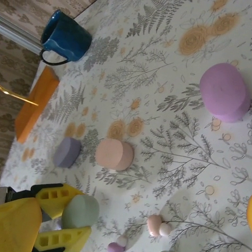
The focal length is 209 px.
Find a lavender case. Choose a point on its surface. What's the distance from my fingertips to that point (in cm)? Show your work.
Where the fingertips would meet: pixel (144, 206), depth ≈ 9.3 cm
Lavender case: pixel (67, 152), depth ≈ 35.8 cm
Ahead = object depth - fingertip depth = 35.8 - 9.3 = 26.5 cm
Right of the fingertips ≈ -12.9 cm
Down from the fingertips ≈ 0.6 cm
Distance = √(ahead² + right² + down²) = √(26.5² + (-12.9)² + 0.6²) = 29.5 cm
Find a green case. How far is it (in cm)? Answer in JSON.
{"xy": [80, 211], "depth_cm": 24.8}
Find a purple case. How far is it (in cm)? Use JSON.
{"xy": [224, 98], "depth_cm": 19.2}
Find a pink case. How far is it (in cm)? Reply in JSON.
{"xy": [114, 154], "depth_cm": 27.2}
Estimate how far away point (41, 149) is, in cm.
49.7
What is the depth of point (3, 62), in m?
0.733
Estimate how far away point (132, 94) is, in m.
0.329
